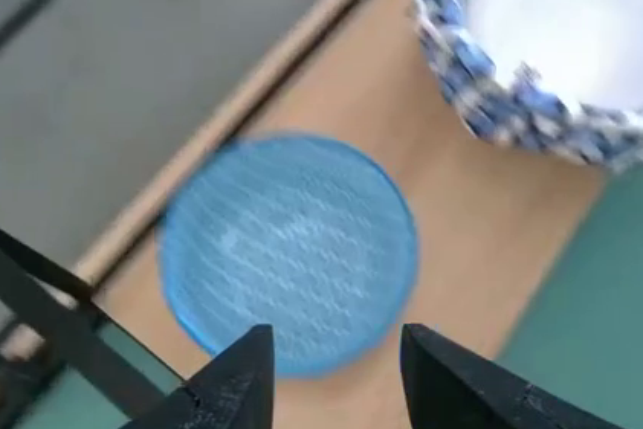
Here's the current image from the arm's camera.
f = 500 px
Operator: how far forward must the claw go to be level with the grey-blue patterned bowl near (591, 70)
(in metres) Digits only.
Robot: 0.212
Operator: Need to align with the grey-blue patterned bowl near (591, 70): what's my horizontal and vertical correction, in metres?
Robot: right by 0.164 / up by 0.063
